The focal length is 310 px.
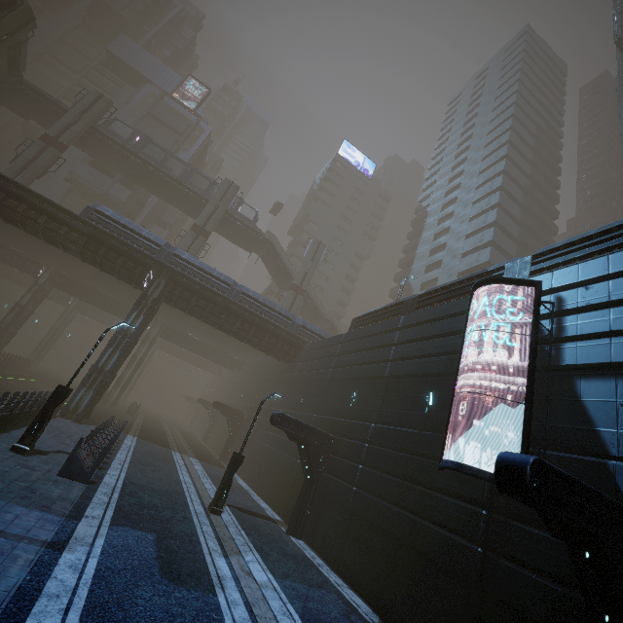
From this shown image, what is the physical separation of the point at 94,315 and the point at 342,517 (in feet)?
176

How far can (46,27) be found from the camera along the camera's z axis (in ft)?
196

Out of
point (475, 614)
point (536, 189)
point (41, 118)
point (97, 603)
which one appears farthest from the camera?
point (536, 189)

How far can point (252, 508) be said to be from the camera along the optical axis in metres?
17.1

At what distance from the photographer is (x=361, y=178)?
7219 centimetres

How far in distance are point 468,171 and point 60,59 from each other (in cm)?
7672

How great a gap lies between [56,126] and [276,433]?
127 ft

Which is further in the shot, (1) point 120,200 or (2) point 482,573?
(1) point 120,200

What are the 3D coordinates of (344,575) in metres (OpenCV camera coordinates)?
(1.26, 10.18, 12.00)

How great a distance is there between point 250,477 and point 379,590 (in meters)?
15.7

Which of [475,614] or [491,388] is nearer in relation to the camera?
[475,614]

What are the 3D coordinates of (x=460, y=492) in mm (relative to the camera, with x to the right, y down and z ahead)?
(4591, 5548, 9570)

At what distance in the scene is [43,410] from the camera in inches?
454

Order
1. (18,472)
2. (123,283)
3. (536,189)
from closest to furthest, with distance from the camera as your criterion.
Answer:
(18,472)
(123,283)
(536,189)

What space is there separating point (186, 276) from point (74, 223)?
821 centimetres

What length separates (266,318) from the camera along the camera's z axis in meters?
26.2

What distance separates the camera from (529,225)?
3966 centimetres

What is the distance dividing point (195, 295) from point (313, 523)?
17.8 m

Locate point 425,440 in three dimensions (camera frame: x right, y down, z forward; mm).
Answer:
(4271, 4817, 11633)

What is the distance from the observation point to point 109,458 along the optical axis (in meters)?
15.3

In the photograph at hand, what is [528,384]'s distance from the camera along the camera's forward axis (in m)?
9.02

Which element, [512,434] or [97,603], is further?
[512,434]

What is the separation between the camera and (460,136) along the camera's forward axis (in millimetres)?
55750
